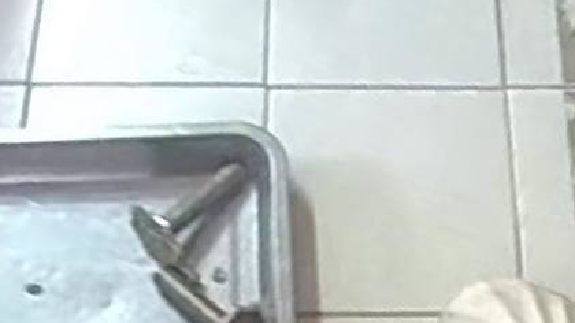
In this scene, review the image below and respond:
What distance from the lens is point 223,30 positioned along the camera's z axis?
3.362 ft

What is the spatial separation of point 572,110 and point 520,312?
23.8cm

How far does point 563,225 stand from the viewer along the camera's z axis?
0.882 meters

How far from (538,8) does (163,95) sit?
0.351 metres

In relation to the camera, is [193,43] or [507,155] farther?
[193,43]

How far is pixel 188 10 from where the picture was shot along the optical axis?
103.0 cm

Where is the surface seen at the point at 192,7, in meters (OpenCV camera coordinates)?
(-0.090, -0.146, 1.031)

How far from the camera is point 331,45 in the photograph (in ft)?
3.388

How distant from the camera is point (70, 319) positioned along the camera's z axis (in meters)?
0.859

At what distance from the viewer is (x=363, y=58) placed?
1.030 meters

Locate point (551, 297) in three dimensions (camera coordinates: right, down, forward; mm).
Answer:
(192, 99, 786)

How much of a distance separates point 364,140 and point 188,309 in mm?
209

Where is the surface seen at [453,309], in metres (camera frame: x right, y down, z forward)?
(0.120, 0.108, 0.784)

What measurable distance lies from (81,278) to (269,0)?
335 mm

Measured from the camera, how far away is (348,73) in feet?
3.375

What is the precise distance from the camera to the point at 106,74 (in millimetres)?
989

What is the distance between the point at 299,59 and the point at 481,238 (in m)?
0.260

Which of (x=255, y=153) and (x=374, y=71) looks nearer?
(x=255, y=153)

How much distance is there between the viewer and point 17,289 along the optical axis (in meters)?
0.874

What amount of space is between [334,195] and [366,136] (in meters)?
0.058

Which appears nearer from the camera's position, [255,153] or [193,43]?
[255,153]
